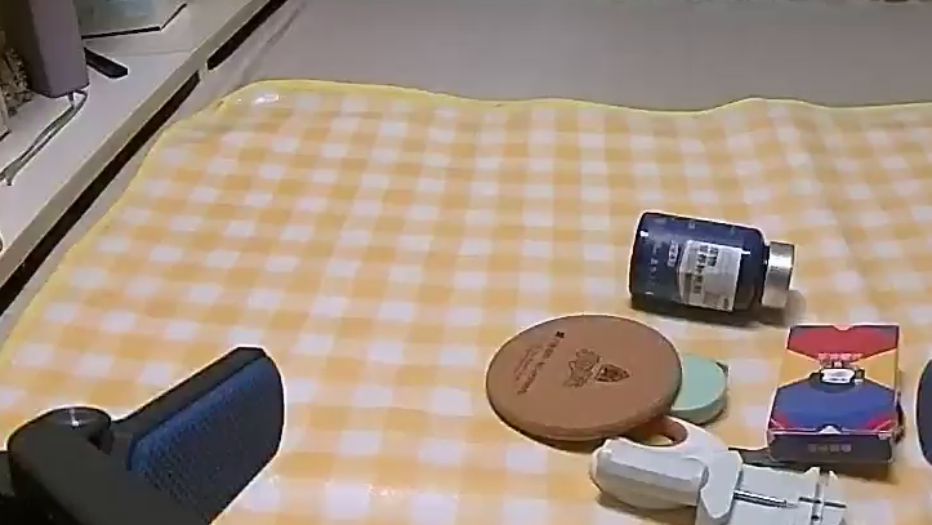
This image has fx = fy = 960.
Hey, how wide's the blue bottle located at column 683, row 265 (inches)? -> roughly 2.0 in
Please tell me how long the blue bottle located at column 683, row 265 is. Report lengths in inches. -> roughly 3.6 in
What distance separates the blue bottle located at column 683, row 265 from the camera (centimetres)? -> roughly 53.7 cm
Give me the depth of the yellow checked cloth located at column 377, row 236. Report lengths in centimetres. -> roughly 60.6 cm
